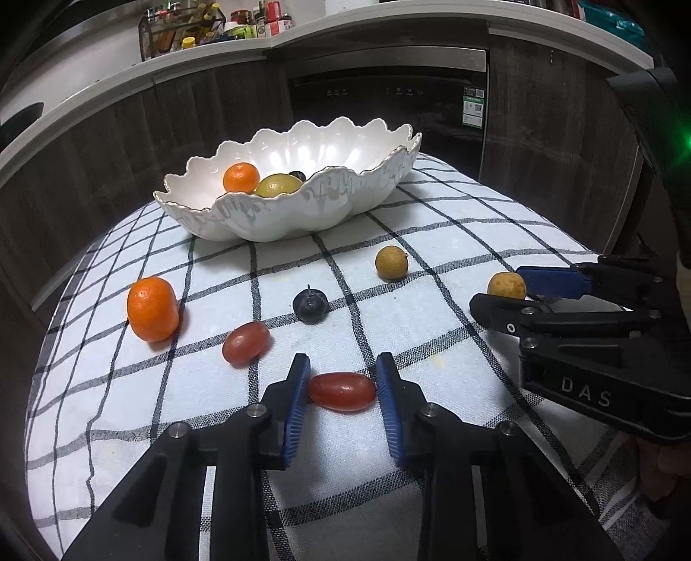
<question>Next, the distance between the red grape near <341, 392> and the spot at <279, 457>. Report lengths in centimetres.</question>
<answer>About 5.0 cm.</answer>
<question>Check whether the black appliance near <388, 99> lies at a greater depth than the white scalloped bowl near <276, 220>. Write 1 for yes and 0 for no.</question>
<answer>1</answer>
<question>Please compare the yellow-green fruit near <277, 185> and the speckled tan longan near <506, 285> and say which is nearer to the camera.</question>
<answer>The speckled tan longan.</answer>
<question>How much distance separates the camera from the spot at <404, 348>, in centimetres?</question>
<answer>About 13.7 cm.</answer>
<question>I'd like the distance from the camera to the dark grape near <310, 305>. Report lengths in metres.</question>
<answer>About 0.152 m.</answer>
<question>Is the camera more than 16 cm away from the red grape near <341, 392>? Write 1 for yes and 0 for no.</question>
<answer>0</answer>
